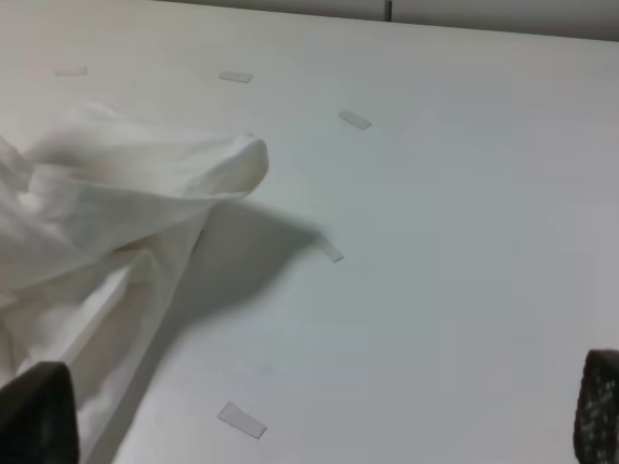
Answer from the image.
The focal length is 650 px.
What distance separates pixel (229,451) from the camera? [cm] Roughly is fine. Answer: about 37 centimeters
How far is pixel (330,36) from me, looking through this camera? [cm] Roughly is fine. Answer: about 67 centimeters
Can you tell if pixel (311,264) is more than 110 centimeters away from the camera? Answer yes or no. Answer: no
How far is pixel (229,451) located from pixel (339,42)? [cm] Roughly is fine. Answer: about 44 centimeters
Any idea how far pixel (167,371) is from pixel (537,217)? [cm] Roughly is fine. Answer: about 29 centimeters
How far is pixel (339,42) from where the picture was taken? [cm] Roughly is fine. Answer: about 67 centimeters
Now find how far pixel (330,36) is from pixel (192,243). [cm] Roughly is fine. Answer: about 32 centimeters
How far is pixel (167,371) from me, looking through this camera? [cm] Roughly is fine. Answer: about 41 centimeters
